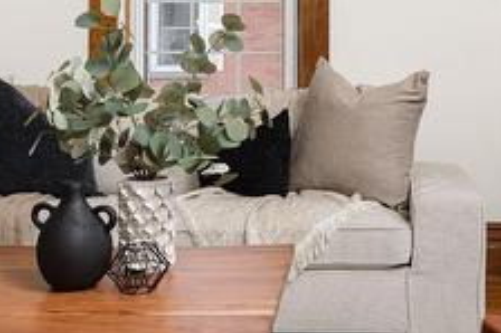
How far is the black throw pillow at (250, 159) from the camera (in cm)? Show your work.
Endpoints: (283, 109), (282, 195)
Physical size ≈ 32.4 cm
Apparent size = √((283 - 282)² + (195 - 109)²) = 86 px
Focal length ≈ 760 px
Depth = focal length × physical size / apparent size = 760 × 32.4 / 86 = 286.3 cm
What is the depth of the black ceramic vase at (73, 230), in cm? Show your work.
Endpoints: (73, 182), (73, 291)
Physical size ≈ 22.8 cm
Apparent size = 291 - 182 = 109 px
Depth = focal length × physical size / apparent size = 760 × 22.8 / 109 = 159.0 cm
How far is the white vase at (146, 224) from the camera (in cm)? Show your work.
Endpoints: (169, 181), (169, 265)
Physical size ≈ 18.2 cm
Apparent size = 265 - 181 = 84 px
Depth = focal length × physical size / apparent size = 760 × 18.2 / 84 = 164.7 cm
